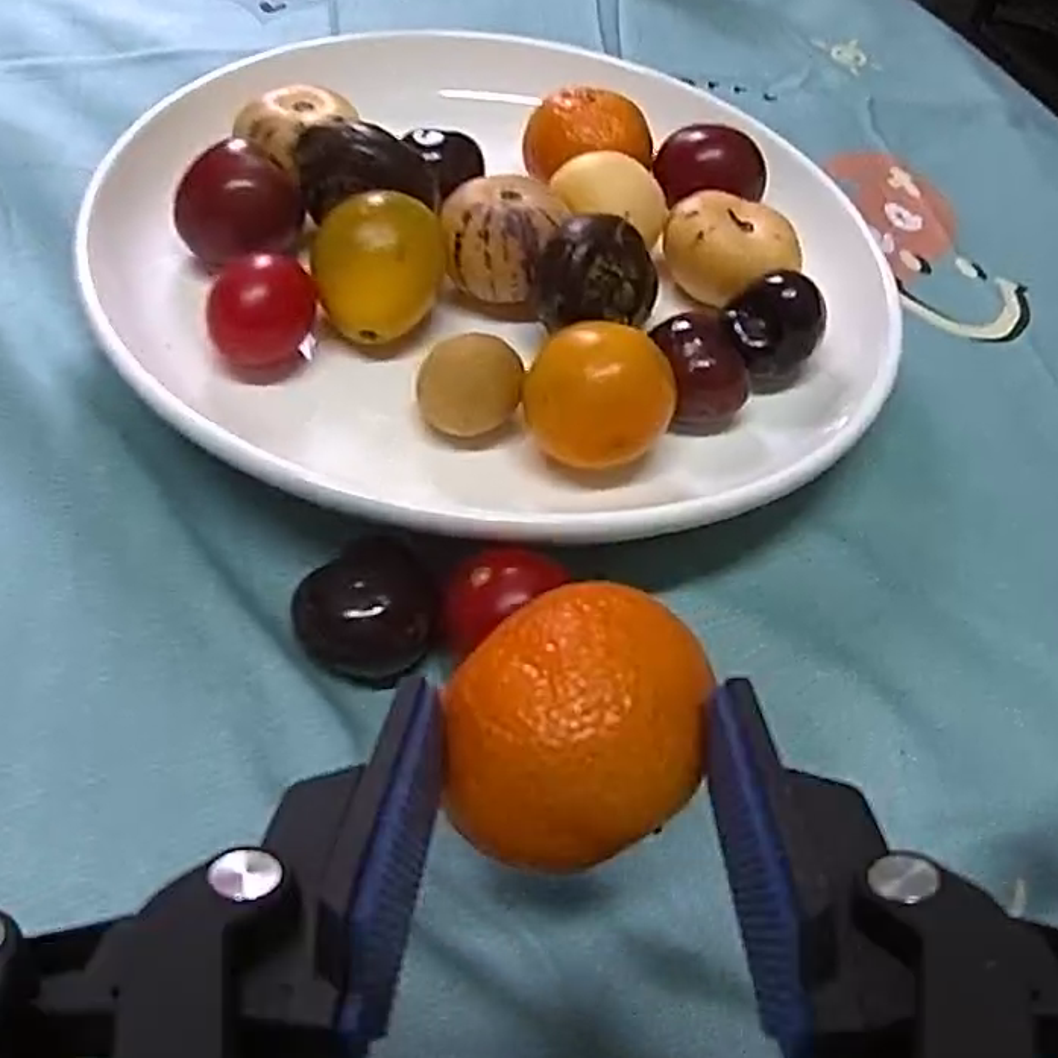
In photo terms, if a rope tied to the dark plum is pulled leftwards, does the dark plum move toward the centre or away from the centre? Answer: away from the centre
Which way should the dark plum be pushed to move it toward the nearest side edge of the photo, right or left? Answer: left
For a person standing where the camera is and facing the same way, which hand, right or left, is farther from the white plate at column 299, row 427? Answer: right
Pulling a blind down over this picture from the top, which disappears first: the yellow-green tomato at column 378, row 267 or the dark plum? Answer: the yellow-green tomato
